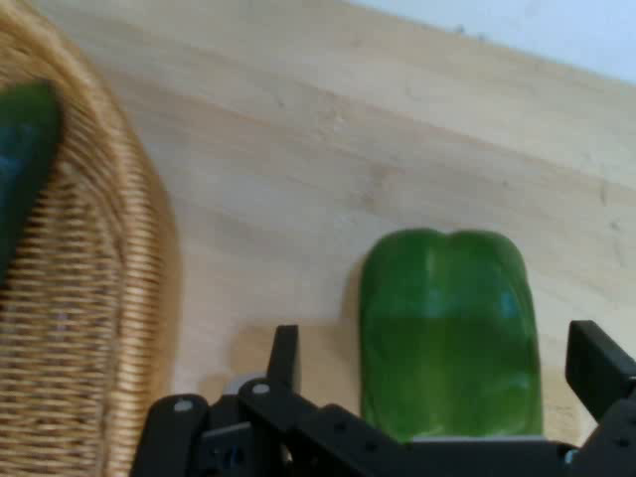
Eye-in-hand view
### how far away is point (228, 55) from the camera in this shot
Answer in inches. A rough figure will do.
~12 in

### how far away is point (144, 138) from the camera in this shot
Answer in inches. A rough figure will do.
~12 in

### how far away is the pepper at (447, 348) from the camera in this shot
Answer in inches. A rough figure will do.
~7 in

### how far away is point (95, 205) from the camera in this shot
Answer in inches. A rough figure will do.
~11 in

